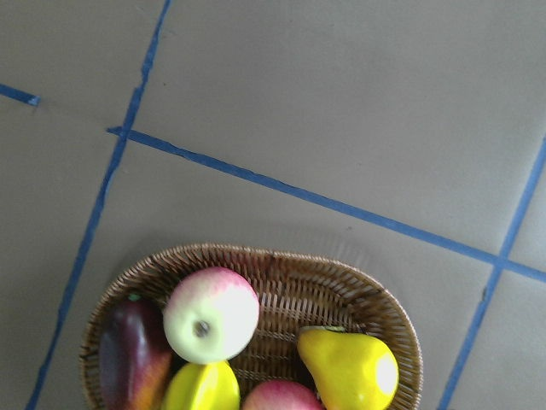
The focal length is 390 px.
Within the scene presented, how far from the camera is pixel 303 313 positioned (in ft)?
1.29

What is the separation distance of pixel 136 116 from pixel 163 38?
0.265 feet

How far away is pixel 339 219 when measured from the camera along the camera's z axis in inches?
15.67

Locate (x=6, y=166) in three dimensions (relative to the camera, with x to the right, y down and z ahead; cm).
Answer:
(-26.6, -3.6, 39.0)

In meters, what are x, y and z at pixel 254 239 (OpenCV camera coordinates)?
(-0.020, 0.036, 0.398)

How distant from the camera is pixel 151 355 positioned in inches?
13.29

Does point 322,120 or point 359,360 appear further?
point 322,120

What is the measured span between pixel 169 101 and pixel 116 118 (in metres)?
0.06

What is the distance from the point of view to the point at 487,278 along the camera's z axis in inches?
15.90

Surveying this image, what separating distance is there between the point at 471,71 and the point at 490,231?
0.16 metres

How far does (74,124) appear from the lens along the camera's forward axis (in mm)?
389

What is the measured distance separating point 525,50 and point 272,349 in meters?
0.39

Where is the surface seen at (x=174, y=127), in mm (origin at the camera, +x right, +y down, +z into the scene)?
(-99, -75, 390)

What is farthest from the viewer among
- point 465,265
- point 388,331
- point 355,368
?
point 465,265

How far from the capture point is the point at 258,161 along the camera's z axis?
393 mm

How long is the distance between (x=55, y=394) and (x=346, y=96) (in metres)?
0.42

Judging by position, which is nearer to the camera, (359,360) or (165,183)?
(359,360)

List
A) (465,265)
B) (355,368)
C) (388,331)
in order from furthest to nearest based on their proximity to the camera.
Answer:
(465,265) → (388,331) → (355,368)

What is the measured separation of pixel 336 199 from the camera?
0.40 meters

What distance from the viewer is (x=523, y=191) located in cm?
40.0

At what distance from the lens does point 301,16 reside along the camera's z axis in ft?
1.27

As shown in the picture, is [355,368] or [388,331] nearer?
[355,368]

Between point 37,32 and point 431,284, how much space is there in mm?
465
